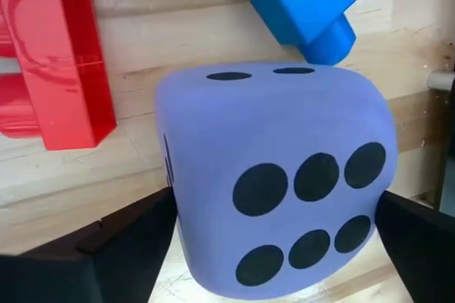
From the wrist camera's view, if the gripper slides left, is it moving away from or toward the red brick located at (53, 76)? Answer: toward
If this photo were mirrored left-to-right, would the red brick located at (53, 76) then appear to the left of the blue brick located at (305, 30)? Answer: no
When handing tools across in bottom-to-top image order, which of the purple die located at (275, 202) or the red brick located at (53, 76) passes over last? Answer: the red brick
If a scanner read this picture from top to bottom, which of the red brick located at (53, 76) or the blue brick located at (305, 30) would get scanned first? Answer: the blue brick
